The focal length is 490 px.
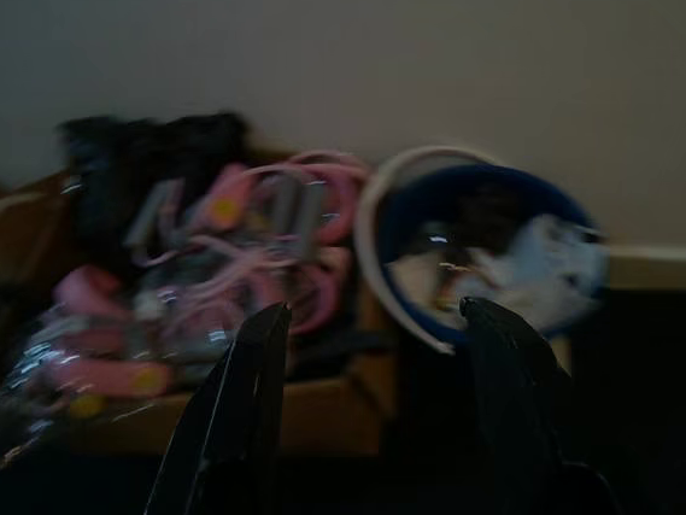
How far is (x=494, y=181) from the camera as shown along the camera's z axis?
0.696 metres

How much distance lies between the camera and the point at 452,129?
69.7 cm

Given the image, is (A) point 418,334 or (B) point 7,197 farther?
(B) point 7,197

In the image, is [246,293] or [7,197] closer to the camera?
[246,293]

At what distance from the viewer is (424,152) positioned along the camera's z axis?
70.3cm

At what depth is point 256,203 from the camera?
0.649 metres

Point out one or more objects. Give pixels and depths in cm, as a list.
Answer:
- bin [485,236]: 67.9 cm

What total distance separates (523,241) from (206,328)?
16.87 inches

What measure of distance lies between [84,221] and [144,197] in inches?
4.33

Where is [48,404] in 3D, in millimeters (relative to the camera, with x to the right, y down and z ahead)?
(-341, 170, 570)

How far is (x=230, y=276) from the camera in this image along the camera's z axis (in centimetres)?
60.7

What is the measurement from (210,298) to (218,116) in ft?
0.972

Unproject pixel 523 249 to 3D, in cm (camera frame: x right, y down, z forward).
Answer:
(24.2, -1.2, 65.9)

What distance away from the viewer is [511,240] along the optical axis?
26.69 inches

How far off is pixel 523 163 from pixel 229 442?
73.3 centimetres

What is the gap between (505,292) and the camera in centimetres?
62.7

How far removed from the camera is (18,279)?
704 mm
